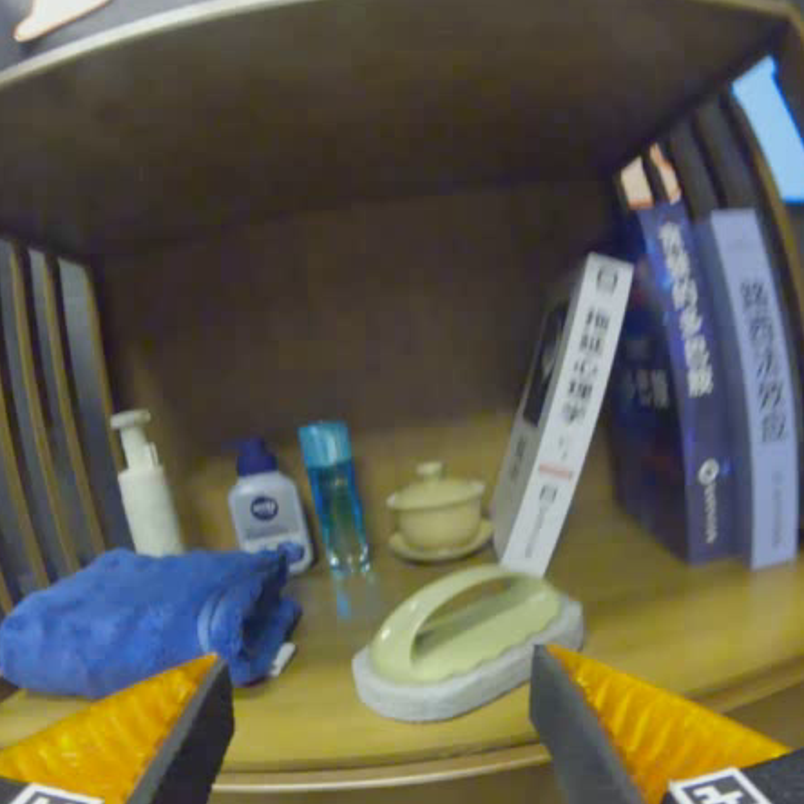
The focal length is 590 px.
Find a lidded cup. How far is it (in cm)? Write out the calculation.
Position in the image: (439, 509)
Edges: (392, 515), (484, 510)
Span in pixels = sqrt((484 - 392)^2 + (515 - 510)^2) = 92 px
True span ≈ 7.2 cm
Depth = focal length * true span / span in pixels = 590 * 7.2 / 92 = 46.2 cm
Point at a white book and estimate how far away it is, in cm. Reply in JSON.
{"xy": [562, 413], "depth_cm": 37.9}
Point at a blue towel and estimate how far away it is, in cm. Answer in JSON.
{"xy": [140, 616], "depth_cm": 28.4}
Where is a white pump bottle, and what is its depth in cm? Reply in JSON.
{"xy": [145, 484], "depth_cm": 46.2}
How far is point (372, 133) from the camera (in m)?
0.367
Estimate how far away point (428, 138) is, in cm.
38.7
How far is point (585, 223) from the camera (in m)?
0.527
